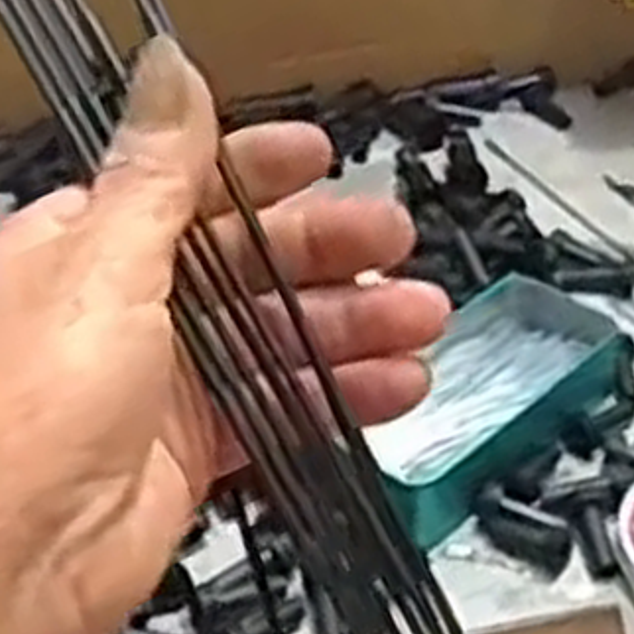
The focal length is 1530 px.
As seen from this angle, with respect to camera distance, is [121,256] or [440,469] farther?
[440,469]

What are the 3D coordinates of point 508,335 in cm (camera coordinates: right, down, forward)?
(9.1, 0.8, 72.7)

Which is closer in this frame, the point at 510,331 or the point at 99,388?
the point at 99,388

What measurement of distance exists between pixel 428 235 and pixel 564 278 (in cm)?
7.4

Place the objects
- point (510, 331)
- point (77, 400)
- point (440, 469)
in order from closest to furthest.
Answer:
point (77, 400), point (440, 469), point (510, 331)

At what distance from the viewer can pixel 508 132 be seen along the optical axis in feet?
3.10

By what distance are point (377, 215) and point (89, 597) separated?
4.44 inches

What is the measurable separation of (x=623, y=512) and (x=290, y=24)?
1.886 feet

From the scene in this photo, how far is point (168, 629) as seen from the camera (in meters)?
0.60

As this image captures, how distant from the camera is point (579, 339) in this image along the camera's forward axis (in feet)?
2.39

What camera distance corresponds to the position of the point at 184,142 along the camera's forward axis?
33.1 centimetres

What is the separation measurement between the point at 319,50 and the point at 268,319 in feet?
2.58

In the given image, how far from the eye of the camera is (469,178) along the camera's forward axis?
0.87 metres

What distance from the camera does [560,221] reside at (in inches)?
32.17

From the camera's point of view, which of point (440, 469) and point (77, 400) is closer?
point (77, 400)

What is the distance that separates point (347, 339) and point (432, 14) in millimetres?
710

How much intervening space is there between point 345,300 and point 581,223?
0.47 m

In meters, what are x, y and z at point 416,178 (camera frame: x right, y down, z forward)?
(0.056, -0.078, 0.861)

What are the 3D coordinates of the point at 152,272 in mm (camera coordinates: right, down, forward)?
(-34, -9, 314)

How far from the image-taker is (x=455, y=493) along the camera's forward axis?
0.64 metres

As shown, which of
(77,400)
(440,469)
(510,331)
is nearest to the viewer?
(77,400)

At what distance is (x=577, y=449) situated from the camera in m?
0.68

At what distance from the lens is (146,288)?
1.020 ft
